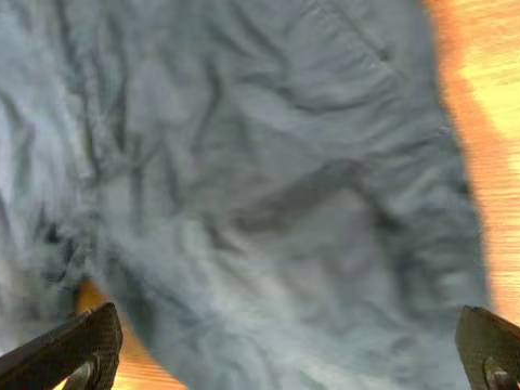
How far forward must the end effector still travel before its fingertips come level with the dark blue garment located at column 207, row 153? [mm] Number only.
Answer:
178
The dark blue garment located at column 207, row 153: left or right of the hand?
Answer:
left
